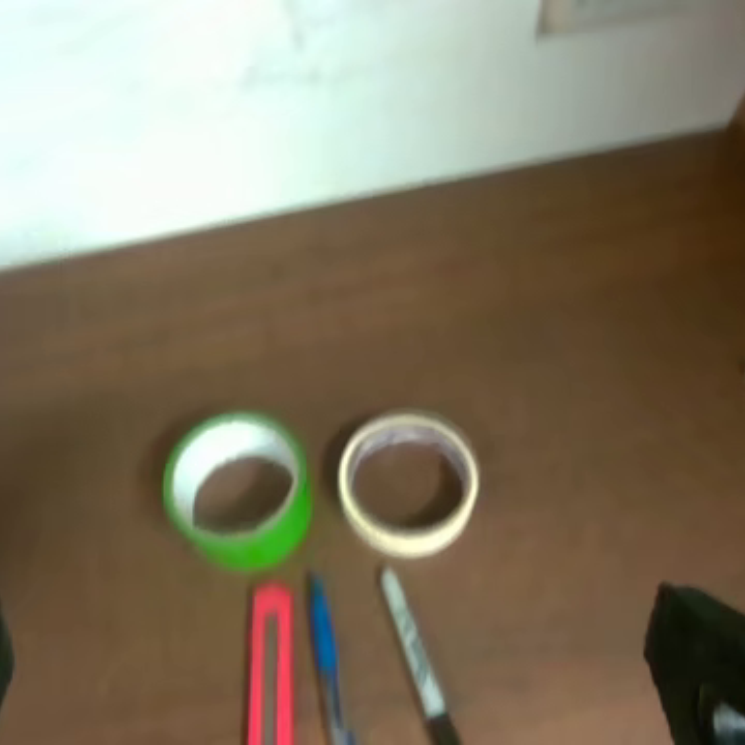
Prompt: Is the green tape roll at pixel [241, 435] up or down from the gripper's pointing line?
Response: down

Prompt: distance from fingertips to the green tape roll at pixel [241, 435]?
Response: about 14.3 inches

